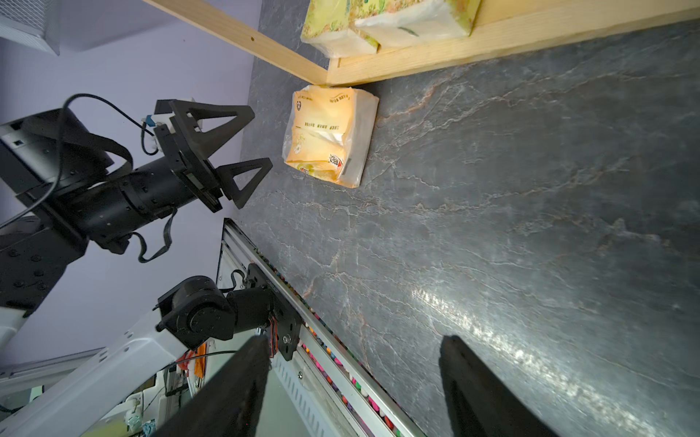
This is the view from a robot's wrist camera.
if the hand moves 6 cm straight ahead, does it still fall short of the base rail located at column 338, row 350
Answer in JSON.
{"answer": true}

Relative to my fingertips, how far to the side is the base rail located at column 338, row 350? Report lengths in cm. Answer in JSON. Count right as positive.
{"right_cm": -1.6}

